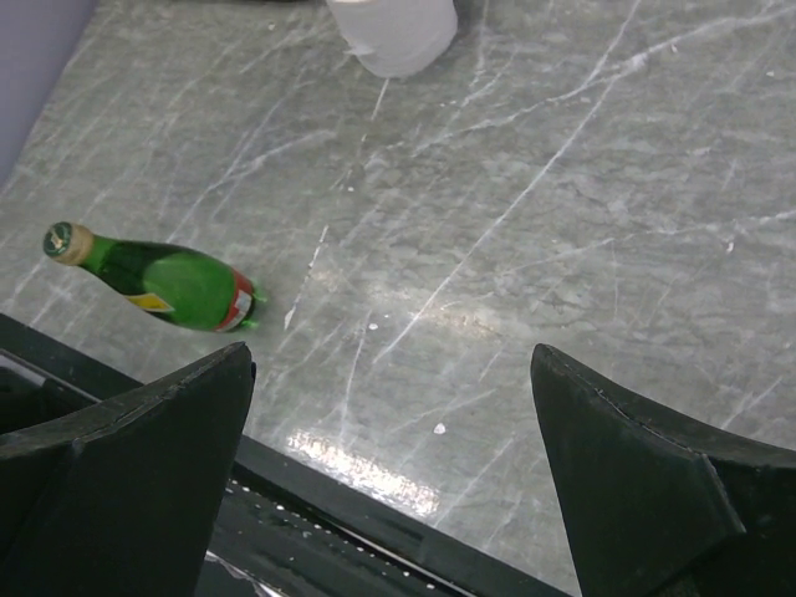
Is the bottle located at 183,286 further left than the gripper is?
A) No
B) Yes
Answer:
B
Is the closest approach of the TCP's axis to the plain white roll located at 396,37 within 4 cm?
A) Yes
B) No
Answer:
B
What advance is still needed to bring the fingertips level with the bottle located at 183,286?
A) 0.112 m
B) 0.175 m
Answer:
B
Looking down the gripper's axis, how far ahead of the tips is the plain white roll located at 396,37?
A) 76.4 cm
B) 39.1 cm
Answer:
B
